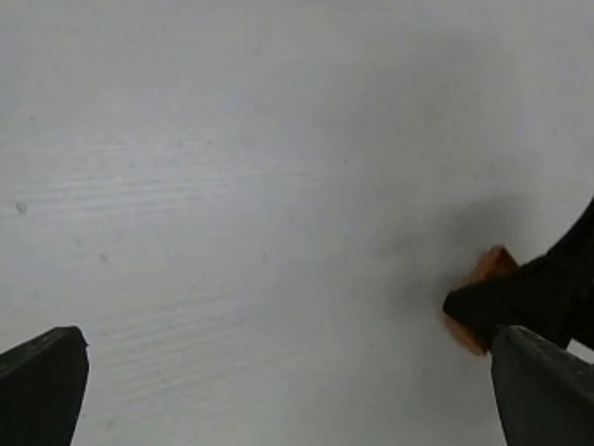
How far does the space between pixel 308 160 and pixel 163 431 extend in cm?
15.8

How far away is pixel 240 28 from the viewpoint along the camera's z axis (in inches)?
14.23

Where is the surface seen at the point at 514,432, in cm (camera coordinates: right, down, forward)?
(4.3, 4.1, 13.1)

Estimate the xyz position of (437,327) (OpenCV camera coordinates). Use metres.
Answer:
(0.084, 0.063, 0.402)

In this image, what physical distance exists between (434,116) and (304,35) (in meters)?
0.096

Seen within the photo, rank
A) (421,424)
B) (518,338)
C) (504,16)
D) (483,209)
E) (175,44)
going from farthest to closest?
(504,16) → (483,209) → (421,424) → (175,44) → (518,338)

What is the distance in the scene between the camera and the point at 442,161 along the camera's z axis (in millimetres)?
420

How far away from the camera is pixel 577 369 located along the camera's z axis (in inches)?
4.32

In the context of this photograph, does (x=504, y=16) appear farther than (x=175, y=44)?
Yes

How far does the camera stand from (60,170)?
30.6 centimetres

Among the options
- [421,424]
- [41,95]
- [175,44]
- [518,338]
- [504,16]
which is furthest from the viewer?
[504,16]

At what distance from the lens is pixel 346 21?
39.7cm

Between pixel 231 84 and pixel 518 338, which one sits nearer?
pixel 518 338

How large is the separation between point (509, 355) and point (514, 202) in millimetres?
331

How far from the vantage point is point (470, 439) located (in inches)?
15.88

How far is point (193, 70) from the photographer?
345 millimetres

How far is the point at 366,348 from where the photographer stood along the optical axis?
14.74 inches

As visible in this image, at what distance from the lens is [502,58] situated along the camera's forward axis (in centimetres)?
45.9

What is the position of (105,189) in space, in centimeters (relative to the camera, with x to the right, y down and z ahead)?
(-8.7, -1.5, 31.5)

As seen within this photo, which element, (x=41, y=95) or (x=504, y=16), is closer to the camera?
(x=41, y=95)

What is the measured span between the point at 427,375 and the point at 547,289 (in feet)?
0.308

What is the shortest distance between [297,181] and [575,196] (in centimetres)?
22.7

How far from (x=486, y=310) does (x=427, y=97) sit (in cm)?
13.8
